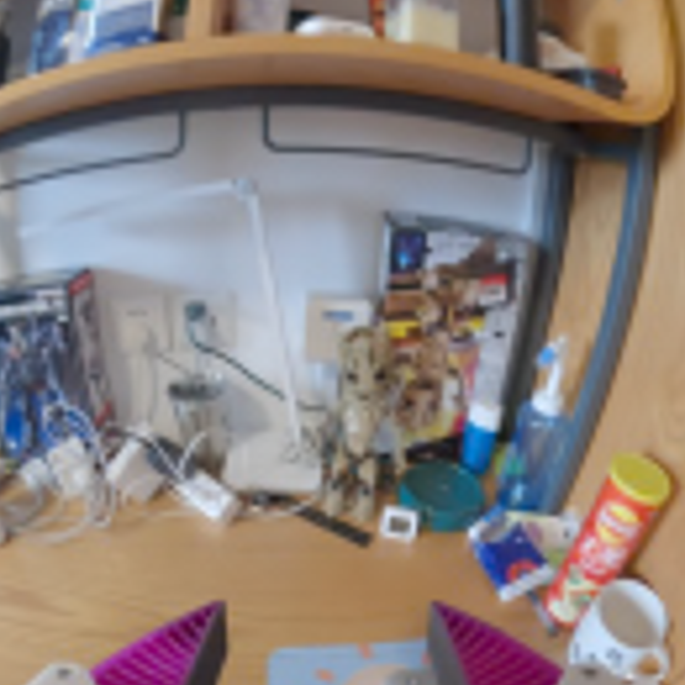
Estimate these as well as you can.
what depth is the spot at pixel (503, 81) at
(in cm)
It's about 31.9 cm away.
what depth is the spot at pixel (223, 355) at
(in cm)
It's about 64.8 cm away.
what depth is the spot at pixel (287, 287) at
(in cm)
It's about 63.0 cm away.
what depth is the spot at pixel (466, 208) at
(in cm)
It's about 61.3 cm away.
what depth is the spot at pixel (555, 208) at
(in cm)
It's about 56.8 cm away.
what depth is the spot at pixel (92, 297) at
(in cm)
It's about 59.4 cm away.
